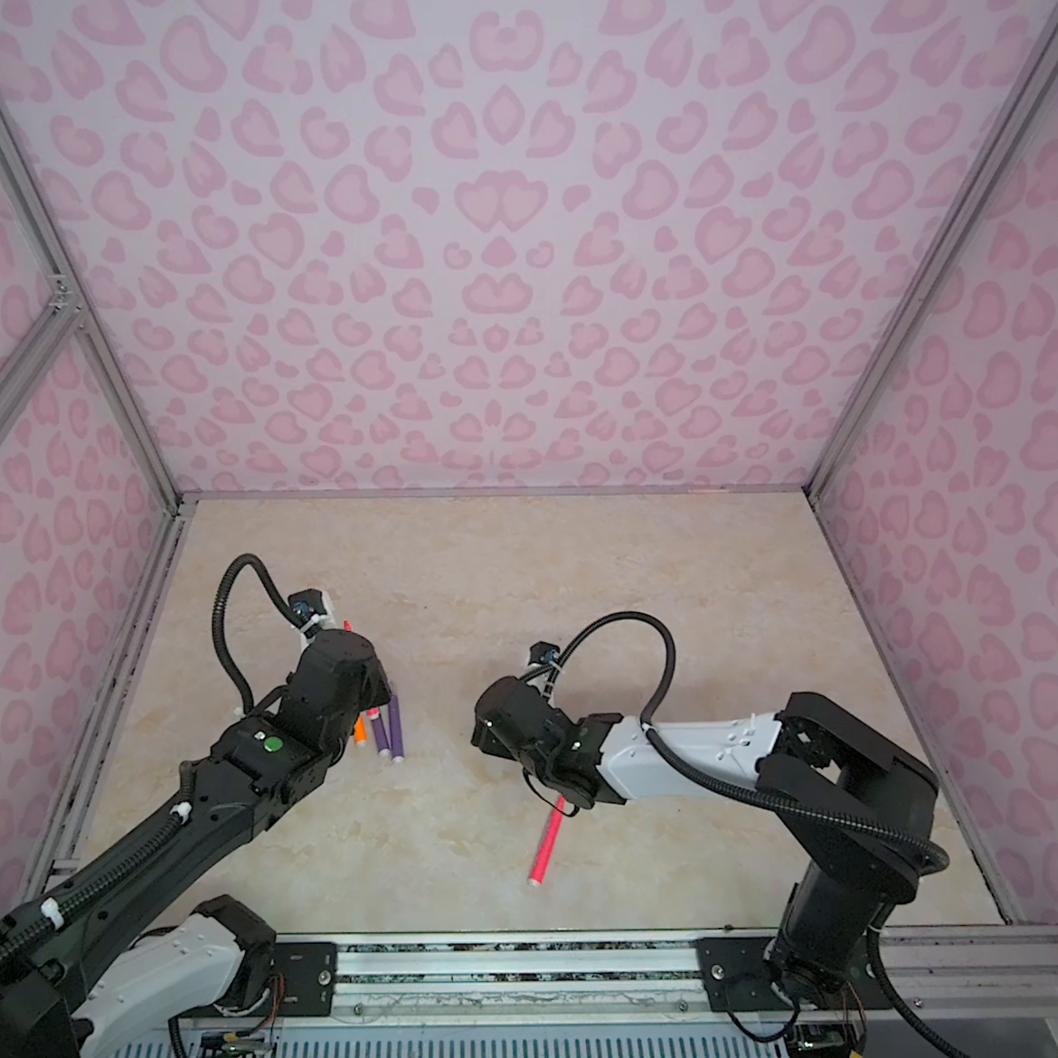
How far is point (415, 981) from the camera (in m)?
0.757
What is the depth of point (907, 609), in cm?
104.3
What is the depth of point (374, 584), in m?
1.110
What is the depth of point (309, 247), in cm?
92.7
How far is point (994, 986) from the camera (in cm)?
74.2
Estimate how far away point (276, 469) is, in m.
1.231
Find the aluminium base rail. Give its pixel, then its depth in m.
(617, 979), 0.757 m
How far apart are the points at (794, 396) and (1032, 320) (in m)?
0.337
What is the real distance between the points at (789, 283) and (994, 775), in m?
0.715
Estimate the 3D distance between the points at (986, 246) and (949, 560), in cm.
41.4
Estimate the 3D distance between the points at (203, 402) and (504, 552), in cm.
55.7
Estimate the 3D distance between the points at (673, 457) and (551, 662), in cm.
57.9
